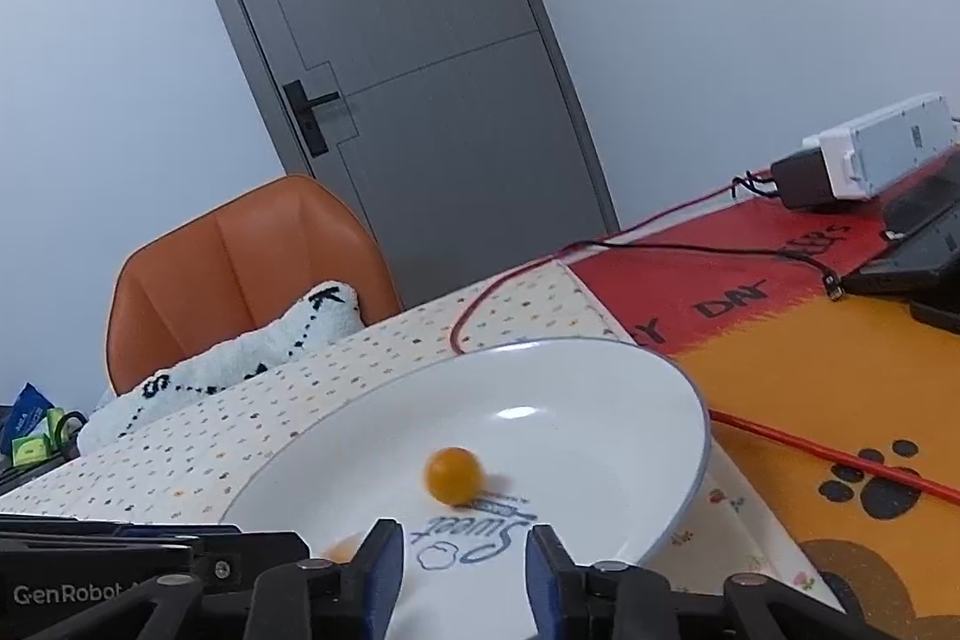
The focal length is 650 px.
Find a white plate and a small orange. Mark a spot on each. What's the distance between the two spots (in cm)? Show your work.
White plate: pixel (589, 438), depth ≈ 27.0 cm
Small orange: pixel (450, 473), depth ≈ 26.3 cm
Gap across the image ≈ 6.0 cm
Depth gap = 27.0 - 26.3 = 0.7 cm
Total distance = √(gap across the image² + depth gap²) = √(6.0² + 0.7²) = 6.0 cm
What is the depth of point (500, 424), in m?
0.31
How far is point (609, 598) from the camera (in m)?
0.10
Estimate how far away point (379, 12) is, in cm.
162.6
